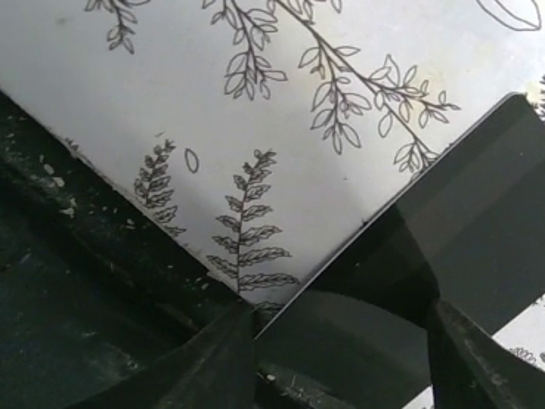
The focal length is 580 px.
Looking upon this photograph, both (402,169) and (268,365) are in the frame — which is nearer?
(402,169)

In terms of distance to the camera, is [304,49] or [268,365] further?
[268,365]

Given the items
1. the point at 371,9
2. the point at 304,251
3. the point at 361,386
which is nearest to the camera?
the point at 371,9

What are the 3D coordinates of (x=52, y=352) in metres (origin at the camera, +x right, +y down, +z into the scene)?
(-0.052, 0.036, 0.145)

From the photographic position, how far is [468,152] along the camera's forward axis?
126 millimetres

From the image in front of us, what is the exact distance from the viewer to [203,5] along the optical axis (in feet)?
0.355

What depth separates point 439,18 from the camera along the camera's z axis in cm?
11.2

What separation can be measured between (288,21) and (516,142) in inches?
2.27

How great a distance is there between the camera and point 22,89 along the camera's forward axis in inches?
4.40

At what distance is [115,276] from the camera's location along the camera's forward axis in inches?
5.50

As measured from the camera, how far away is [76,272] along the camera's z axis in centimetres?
13.7

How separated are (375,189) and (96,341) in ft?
0.252

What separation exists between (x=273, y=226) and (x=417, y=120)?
0.039m

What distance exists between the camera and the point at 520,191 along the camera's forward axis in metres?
0.132

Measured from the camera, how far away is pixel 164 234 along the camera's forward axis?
142 millimetres

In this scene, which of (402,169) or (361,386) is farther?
(361,386)

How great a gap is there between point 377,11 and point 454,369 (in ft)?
0.228

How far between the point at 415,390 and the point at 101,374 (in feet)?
0.278

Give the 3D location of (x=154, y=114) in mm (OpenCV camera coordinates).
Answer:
(-22, -17, 116)

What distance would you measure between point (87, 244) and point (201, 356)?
0.046m

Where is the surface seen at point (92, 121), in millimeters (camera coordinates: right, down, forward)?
(-34, -15, 116)

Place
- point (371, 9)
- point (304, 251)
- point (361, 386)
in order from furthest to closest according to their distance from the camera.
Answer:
point (361, 386) > point (304, 251) > point (371, 9)

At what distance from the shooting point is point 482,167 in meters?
0.128
